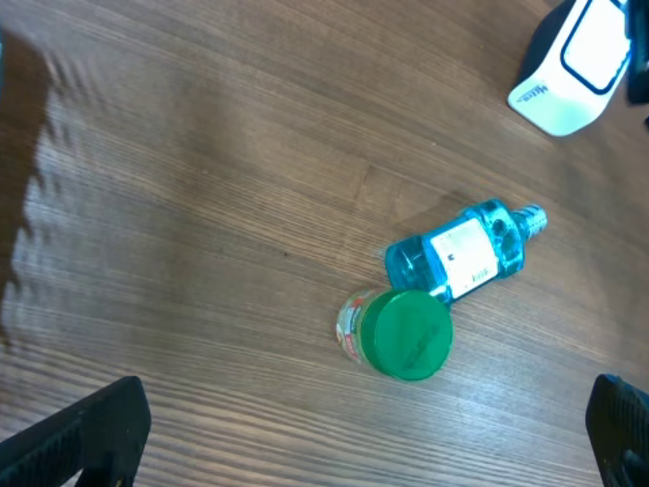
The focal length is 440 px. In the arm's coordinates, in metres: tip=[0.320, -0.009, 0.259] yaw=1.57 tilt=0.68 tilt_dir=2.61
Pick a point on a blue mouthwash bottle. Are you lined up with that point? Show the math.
Blue mouthwash bottle: at (442, 263)
Going straight down, the gripper lands at: (235, 323)
Gap right in the image ≈ 0.171 m
Gap up in the image ≈ 0.053 m
Image right, in the arm's axes = (cos(yaw), sin(yaw)) = (cos(1.57), sin(1.57)) = (0.001, 1.000)
Image up, in the arm's axes = (-sin(yaw), cos(yaw)) = (-1.000, 0.001)
Move = gap right × image right + gap up × image up = 0.171 × (0.001, 1.000) + 0.053 × (-1.000, 0.001) = (-0.053, 0.171) m
Goal = tip + move = (0.320, -0.009) + (-0.053, 0.171) = (0.267, 0.162) m
Distance to move = √((-0.053)² + 0.171²) = 0.179 m
Lined up (within 0.02 m)? 0.179 ≥ 0.02, so no
